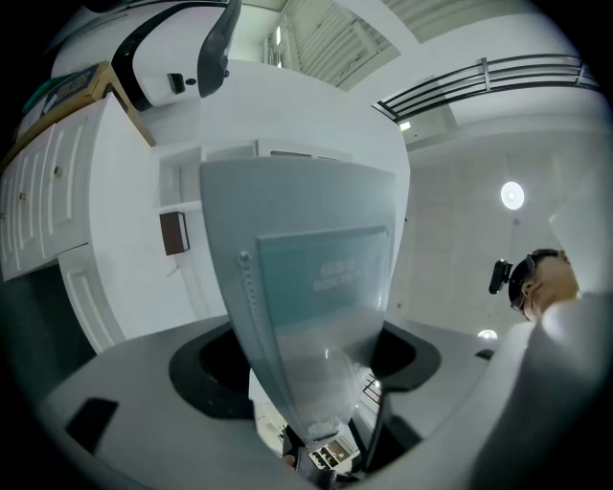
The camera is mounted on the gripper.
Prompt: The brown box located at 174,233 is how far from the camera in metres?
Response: 0.53

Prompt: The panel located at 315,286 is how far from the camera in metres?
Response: 0.06

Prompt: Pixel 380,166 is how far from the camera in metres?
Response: 1.51

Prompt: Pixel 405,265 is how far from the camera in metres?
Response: 3.76

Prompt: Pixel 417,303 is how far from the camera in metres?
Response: 3.45

